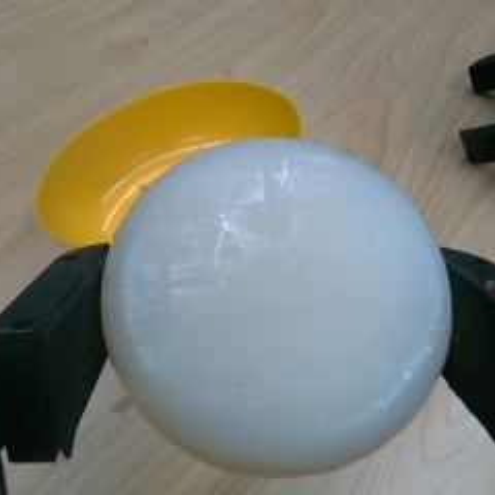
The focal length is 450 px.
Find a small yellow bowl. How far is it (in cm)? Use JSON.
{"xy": [194, 116], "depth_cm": 22.0}
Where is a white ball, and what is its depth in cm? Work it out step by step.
Pixel: (275, 291)
Endpoints: (102, 308), (450, 308)
Size in the image = 450 − 102 = 348 px
Physical size ≈ 6.3 cm
Distance from the camera = focal length × physical size / size in the image = 450 × 6.3 / 348 = 8.1 cm
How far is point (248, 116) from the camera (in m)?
0.22
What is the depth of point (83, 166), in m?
0.19
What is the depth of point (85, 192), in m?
0.20
